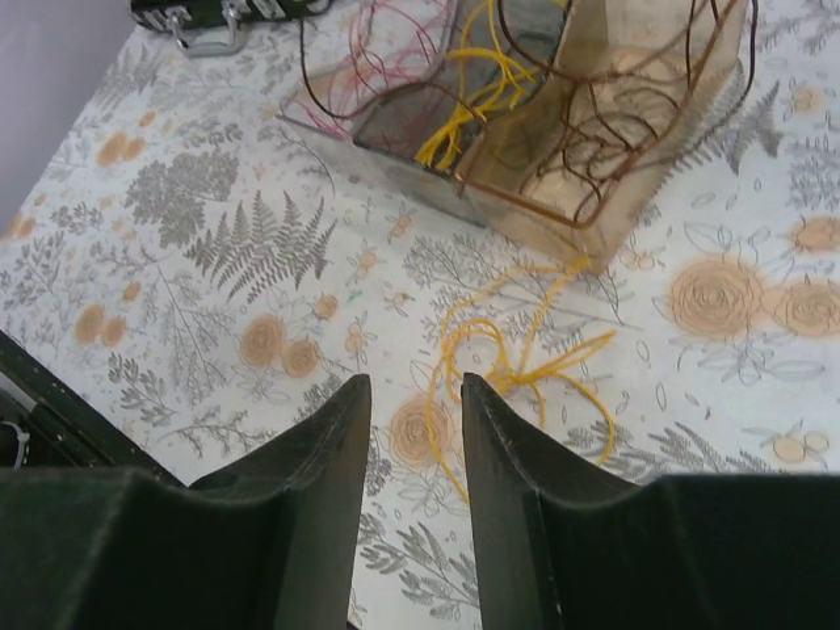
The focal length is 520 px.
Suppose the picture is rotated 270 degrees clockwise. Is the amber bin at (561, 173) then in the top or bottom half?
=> top
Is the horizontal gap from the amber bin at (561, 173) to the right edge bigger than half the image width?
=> no
